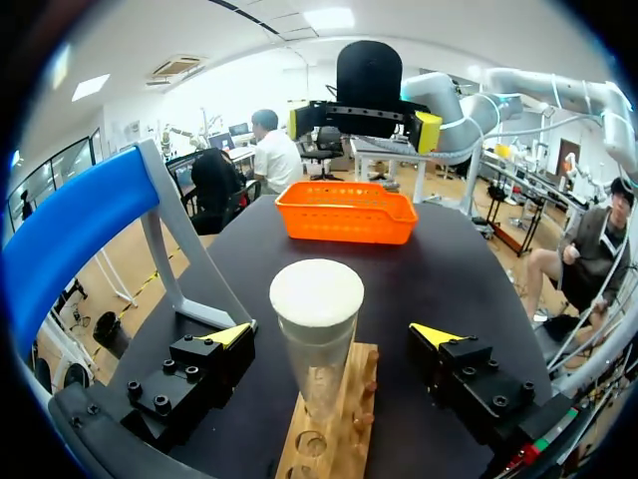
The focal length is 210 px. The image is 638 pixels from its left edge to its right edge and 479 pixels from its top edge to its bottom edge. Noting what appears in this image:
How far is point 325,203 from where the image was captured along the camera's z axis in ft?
1.779

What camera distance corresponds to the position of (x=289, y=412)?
0.183 meters

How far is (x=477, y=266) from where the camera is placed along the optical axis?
1.221 ft

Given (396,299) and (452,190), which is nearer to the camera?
(396,299)

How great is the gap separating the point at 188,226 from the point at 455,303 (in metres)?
0.392

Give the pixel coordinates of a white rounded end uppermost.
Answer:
(316, 333)

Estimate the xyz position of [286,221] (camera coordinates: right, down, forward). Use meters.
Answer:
(-0.089, -0.060, 0.436)

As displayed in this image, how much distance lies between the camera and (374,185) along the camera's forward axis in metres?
0.506

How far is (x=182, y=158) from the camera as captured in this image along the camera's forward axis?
0.888 m

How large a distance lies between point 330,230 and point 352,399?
32.4 cm

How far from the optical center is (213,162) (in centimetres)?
95.6

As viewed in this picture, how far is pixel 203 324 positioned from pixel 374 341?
25.7cm

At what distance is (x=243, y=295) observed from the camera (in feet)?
1.086

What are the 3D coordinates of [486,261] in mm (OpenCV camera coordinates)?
(357, 28, 383)

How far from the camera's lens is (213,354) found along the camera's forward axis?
2.46 inches

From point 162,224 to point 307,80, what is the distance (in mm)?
4341

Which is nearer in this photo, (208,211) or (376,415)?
(376,415)
